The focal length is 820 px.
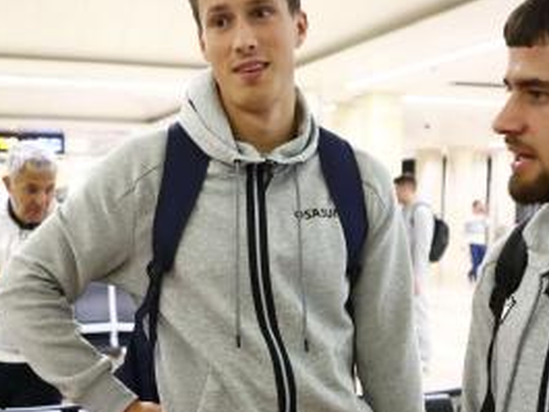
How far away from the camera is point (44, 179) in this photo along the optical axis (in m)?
3.80

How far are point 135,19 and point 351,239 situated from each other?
31.3 feet

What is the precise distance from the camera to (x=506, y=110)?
1408mm

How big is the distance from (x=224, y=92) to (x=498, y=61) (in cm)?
1217

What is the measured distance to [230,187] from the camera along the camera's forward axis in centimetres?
161

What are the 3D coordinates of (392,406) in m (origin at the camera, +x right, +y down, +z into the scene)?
(0.23, 0.40, 1.62)

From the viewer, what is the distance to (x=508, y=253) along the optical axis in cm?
153

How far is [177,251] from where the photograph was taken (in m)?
1.57

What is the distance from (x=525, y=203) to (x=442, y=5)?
30.5 feet

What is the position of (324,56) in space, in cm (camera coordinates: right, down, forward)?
(73, -226, 1295)

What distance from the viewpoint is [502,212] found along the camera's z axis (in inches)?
1128

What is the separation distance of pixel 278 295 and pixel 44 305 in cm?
50

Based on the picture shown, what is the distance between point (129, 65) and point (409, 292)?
39.9 feet

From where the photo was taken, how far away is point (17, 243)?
3860 millimetres

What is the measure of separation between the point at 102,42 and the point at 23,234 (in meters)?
8.44

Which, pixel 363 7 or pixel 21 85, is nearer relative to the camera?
pixel 363 7

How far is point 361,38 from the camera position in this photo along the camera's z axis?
11.9m

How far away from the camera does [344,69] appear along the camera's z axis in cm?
1344

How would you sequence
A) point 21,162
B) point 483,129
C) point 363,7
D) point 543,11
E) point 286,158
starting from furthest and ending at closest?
point 483,129 > point 363,7 > point 21,162 > point 286,158 > point 543,11

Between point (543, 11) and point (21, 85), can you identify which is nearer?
point (543, 11)

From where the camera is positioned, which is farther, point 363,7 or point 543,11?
point 363,7

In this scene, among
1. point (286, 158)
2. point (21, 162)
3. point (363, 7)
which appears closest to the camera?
point (286, 158)

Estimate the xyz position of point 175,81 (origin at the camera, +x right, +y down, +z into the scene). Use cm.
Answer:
(-176, -215, 1444)
